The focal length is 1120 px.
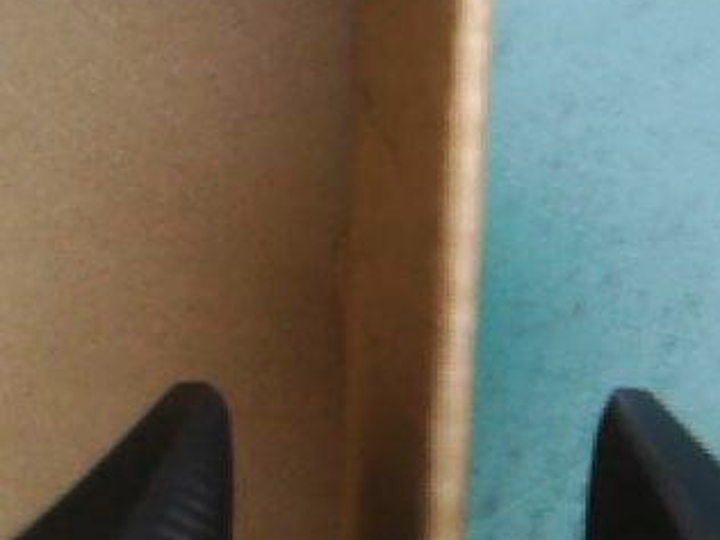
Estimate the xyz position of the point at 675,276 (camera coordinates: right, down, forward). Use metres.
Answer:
(0.055, 0.001, 0.194)

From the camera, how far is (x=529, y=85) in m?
0.190

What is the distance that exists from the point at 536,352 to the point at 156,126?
0.075 meters

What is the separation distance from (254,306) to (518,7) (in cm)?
6.8

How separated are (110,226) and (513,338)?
71mm

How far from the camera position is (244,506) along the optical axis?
0.196 m

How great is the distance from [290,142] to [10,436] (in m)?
0.068

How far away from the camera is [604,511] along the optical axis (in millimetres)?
114

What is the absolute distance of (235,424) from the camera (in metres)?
0.195

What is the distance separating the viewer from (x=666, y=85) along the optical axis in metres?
0.190

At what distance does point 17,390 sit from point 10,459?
11 mm

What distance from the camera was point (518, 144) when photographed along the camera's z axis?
191 mm

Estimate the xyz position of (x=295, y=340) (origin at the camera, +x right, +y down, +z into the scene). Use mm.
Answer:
(-11, 12, 193)

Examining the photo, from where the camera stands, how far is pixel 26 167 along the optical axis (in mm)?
189

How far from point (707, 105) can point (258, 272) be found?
8.2cm

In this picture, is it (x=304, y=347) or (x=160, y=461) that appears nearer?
(x=160, y=461)

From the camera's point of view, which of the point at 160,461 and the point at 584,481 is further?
the point at 584,481

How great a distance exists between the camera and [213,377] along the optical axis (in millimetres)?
193

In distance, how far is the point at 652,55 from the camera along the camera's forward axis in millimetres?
189

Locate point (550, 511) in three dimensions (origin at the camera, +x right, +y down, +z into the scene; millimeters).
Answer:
(33, 41, 198)
